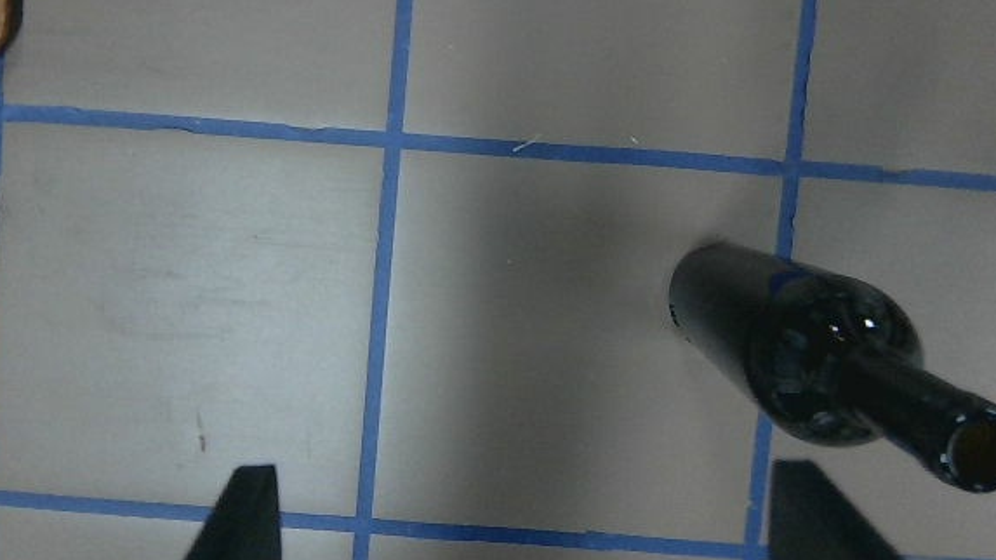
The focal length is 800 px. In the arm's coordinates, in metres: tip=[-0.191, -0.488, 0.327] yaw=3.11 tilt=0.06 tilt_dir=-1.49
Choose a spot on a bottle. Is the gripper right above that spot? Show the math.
Bottle: pixel (809, 338)
Where the gripper would land: (481, 263)
Gap right in the image ≈ 0.128 m
Gap up in the image ≈ -0.009 m
Image right, in the arm's axes = (cos(yaw), sin(yaw)) = (cos(3.11), sin(3.11)) = (-1.000, 0.032)
Image up, in the arm's axes = (-sin(yaw), cos(yaw)) = (-0.032, -1.000)
Move = gap right × image right + gap up × image up = 0.128 × (-1.000, 0.032) + (-0.009) × (-0.032, -1.000) = (-0.128, 0.013) m
Target = tip + move = (-0.191, -0.488) + (-0.128, 0.013) = (-0.319, -0.475) m
Length of the move = √((-0.128)² + 0.013²) = 0.129 m
Lined up (within 0.02 m)? 0.129 ≥ 0.02, so no
